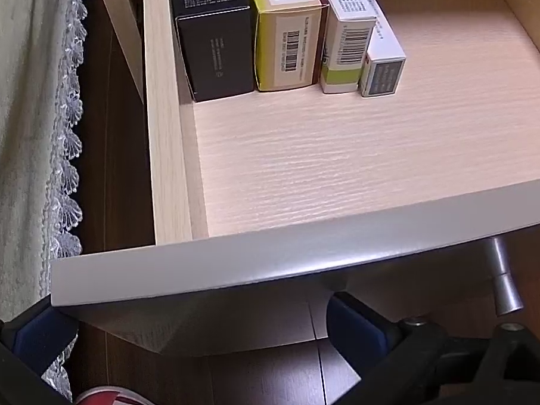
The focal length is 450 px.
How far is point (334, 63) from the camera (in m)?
0.266
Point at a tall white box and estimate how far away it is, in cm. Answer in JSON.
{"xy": [345, 25], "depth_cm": 23.6}
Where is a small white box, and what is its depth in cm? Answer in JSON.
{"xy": [382, 53], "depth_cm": 25.6}
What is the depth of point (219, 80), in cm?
27.8
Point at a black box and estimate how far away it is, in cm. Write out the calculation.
Position in the image: (210, 12)
Opposite edges: (176, 29), (255, 14)
Size in the image = √((255 - 176)² + (29 - 14)²) = 80 px
True size ≈ 4.4 cm
Depth = focal length · true size / size in the image = 450 · 4.4 / 80 = 24.8 cm
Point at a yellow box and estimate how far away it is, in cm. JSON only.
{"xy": [282, 18], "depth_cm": 23.7}
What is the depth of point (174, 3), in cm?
23.7
